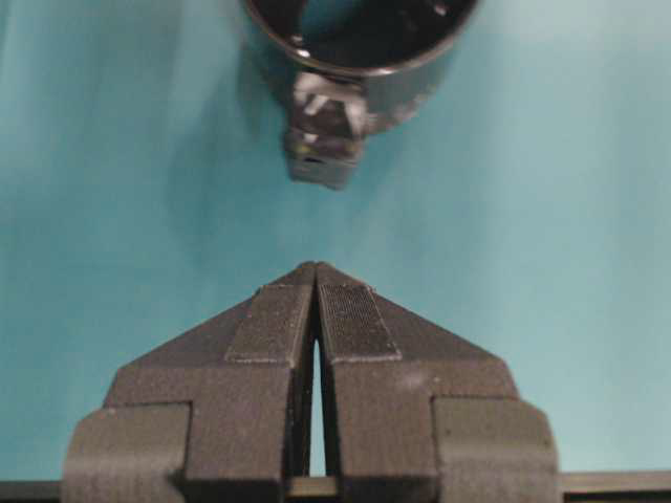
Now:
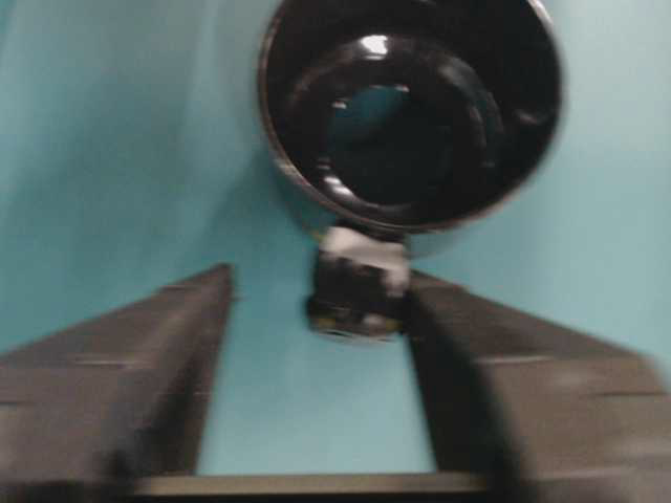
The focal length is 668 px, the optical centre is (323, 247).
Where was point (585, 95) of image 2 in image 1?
out of view
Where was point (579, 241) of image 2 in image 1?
[532, 118]
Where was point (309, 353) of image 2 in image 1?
[300, 215]
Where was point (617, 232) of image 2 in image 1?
[565, 109]
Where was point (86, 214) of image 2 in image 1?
[106, 103]
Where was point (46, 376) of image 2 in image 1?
on the gripper
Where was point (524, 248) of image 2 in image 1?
[485, 125]
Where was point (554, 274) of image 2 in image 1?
[510, 145]
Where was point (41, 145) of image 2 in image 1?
[65, 46]
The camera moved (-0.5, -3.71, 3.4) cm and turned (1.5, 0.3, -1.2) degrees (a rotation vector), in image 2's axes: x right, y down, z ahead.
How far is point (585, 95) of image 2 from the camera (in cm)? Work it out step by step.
Match in image 1: out of view, so can't triangulate
Depth ≈ 22.1 cm
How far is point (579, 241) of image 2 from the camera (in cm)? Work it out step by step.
Match in image 1: (532, 118)
Lens distortion: small
Corrected for the turn = (532, 118) rotated by (-1.5, -0.3, 1.2) degrees = (530, 141)
Shift in y = 141 − 241 = -100 px
Pixels from centre = 141 − 247 = -106 px
Depth = (focal length × move down − pixels from centre × move ahead) ÷ shift = (668 × (-3.71) − (-106) × 3.4) ÷ (-100) = (-2478.28 − (-360.4)) ÷ (-100) = -2117.88 ÷ (-100) = 21.2 cm
